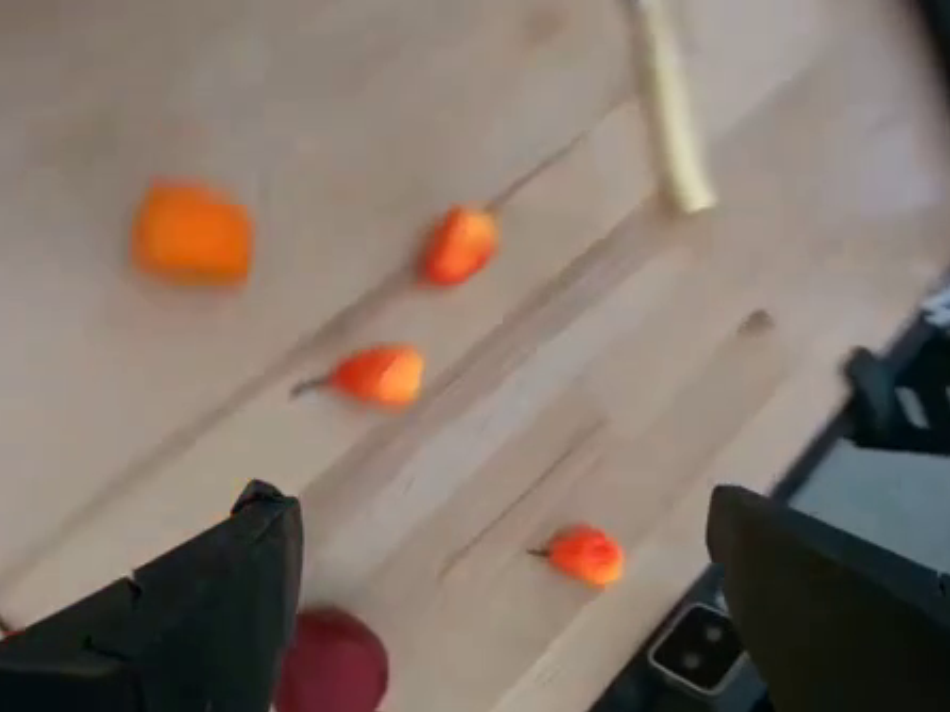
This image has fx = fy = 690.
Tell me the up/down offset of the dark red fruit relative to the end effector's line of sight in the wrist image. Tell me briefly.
0.126 m down in the wrist view.
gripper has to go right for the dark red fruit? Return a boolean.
false
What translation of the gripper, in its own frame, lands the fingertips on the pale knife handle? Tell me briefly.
0.110 m to the right, 0.069 m up and 0.287 m forward to get there.
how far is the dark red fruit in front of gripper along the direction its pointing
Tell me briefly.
About 0.098 m along the axis.
